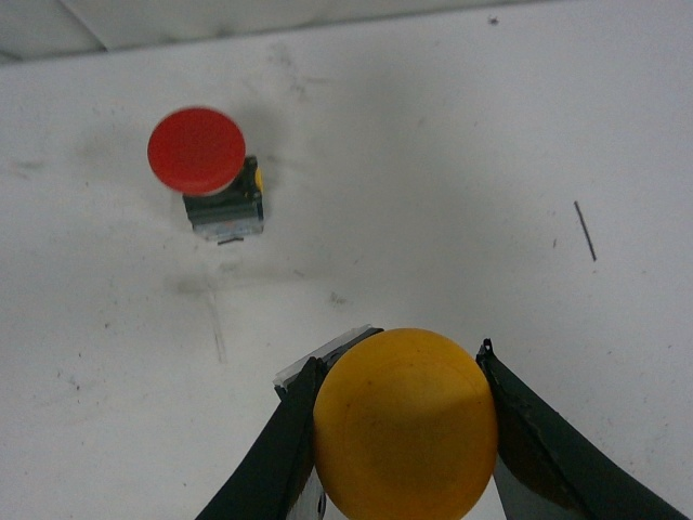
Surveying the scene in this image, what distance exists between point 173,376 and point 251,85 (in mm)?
178

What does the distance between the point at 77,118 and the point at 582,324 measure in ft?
1.045

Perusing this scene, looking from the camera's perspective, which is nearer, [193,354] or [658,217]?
[193,354]

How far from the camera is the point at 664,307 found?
0.252 meters

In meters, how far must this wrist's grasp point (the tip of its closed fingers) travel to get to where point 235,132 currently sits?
0.124

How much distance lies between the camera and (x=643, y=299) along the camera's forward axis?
0.252m

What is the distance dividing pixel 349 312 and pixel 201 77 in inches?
6.71

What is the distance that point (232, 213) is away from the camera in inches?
8.38

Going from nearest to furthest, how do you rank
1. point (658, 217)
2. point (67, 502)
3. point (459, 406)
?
point (459, 406) < point (67, 502) < point (658, 217)

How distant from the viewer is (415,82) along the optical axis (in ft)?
0.904

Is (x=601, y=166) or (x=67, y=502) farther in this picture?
(x=601, y=166)

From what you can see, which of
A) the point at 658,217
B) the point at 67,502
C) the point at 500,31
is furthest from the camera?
the point at 500,31

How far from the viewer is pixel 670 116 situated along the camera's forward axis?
28.5 centimetres

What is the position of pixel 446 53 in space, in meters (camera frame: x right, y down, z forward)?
(0.066, -0.140, 0.283)

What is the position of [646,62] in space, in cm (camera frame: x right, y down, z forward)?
(20.6, -14.0, 29.4)

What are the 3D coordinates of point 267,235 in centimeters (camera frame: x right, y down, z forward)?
(-4.5, -1.7, 24.5)

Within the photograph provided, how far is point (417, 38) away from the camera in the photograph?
11.17 inches

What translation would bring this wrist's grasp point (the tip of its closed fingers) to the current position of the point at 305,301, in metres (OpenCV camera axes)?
(-0.030, -0.003, 0.137)

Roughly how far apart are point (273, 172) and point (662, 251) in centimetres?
24.0

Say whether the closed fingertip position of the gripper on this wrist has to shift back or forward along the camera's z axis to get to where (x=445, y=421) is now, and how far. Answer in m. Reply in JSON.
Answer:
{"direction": "back", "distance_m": 0.023}

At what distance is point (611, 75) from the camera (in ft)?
0.947

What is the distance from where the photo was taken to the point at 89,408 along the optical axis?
0.217 meters

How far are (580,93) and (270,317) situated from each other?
0.248m

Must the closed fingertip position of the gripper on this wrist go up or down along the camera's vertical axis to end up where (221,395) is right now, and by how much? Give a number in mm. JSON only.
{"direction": "down", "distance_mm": 45}

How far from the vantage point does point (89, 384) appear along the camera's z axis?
0.220 meters

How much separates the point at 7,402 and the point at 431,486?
235mm

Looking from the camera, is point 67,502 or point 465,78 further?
point 465,78
